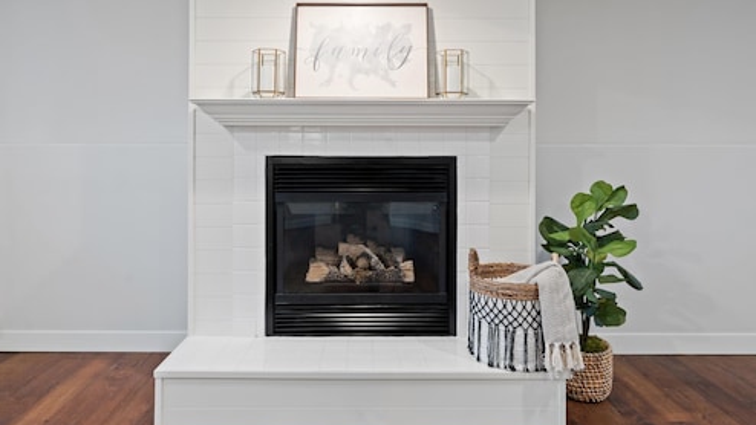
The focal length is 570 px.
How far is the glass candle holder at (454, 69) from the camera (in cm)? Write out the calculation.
Edges: (452, 48), (452, 97)
Physical size ≈ 23.0 cm
Size in the image = 97 - 48 = 49 px
Distance = focal length * physical size / size in the image = 570 * 23.0 / 49 = 267.6 cm
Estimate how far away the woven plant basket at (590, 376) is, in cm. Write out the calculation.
Edges: (607, 340), (575, 401)
Physical size ≈ 31.7 cm
Size in the image = sqrt((607 - 575)^2 + (401 - 340)^2) = 69 px
Distance = focal length * physical size / size in the image = 570 * 31.7 / 69 = 261.9 cm
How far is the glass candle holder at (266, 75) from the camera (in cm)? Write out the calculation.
Edges: (268, 48), (268, 97)
Physical size ≈ 23.0 cm
Size in the image = 97 - 48 = 49 px
Distance = focal length * physical size / size in the image = 570 * 23.0 / 49 = 267.6 cm
